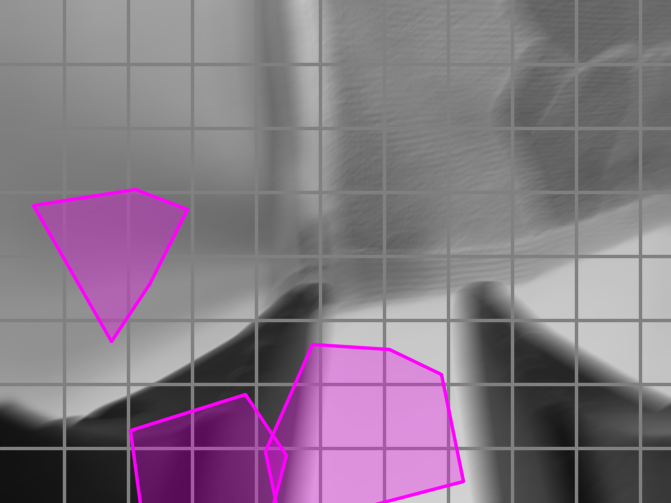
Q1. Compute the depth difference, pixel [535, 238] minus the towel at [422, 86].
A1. 4.7 centimeters

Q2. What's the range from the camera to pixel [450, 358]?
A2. 21.0 centimeters

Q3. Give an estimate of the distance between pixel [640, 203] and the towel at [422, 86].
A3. 12.8 centimeters

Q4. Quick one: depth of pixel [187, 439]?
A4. 6.2 centimeters

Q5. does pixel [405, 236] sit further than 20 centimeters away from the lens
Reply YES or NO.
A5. NO

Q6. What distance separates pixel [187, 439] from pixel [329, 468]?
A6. 14.7 centimeters

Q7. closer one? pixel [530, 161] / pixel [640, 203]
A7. pixel [530, 161]

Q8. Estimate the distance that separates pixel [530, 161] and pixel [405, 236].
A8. 4.9 centimeters

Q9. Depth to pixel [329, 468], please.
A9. 19.9 centimeters

